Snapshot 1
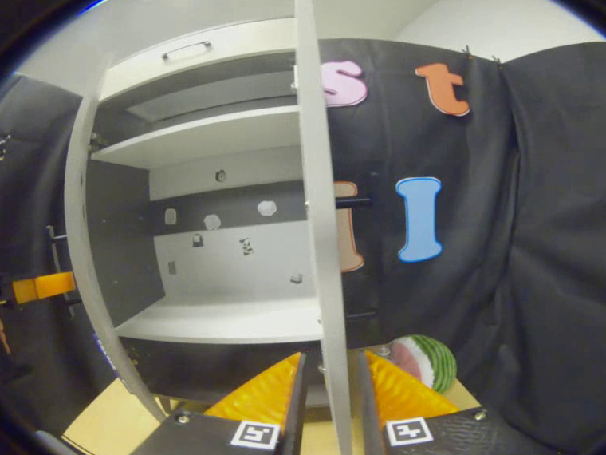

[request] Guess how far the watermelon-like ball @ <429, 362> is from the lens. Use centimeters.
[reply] 40.0
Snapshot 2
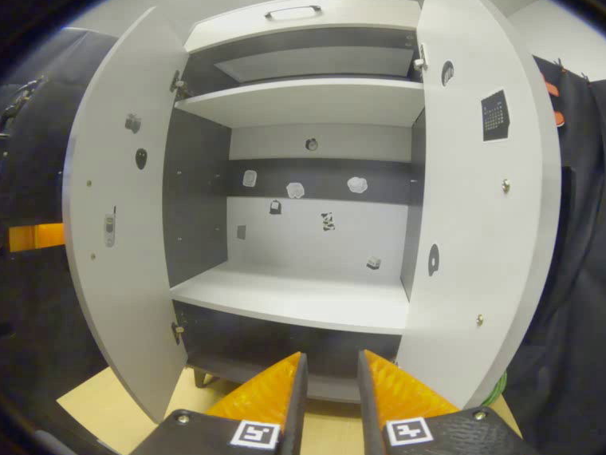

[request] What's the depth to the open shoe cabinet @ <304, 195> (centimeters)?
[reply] 62.3
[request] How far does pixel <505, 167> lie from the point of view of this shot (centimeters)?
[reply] 10.6
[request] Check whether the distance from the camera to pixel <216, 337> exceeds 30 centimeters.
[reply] Yes
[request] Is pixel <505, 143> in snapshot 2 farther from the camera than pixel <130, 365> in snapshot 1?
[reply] No
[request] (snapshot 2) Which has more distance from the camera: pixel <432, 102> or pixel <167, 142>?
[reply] pixel <167, 142>
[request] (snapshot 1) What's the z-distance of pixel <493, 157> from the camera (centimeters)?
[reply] 49.3
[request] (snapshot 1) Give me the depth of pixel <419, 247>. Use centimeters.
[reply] 56.5
